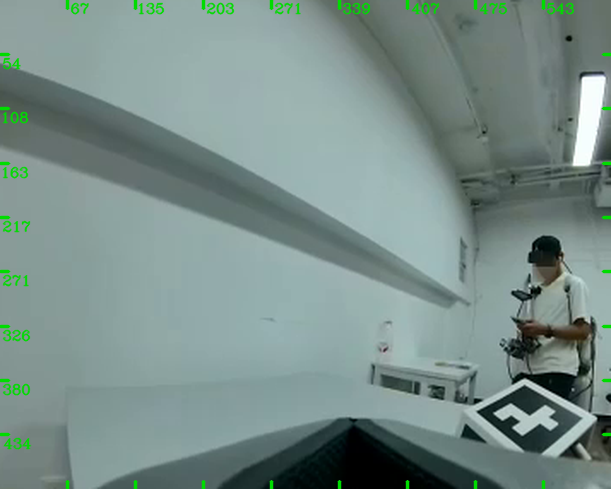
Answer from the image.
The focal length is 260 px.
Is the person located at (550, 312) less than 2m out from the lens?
yes
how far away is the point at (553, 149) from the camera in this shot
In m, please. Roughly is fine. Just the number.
2.0
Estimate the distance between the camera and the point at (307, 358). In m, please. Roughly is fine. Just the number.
1.1
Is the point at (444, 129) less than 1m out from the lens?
no
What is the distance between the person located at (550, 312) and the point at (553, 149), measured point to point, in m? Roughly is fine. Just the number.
2.2
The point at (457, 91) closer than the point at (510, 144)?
yes
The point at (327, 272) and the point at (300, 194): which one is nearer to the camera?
point at (300, 194)
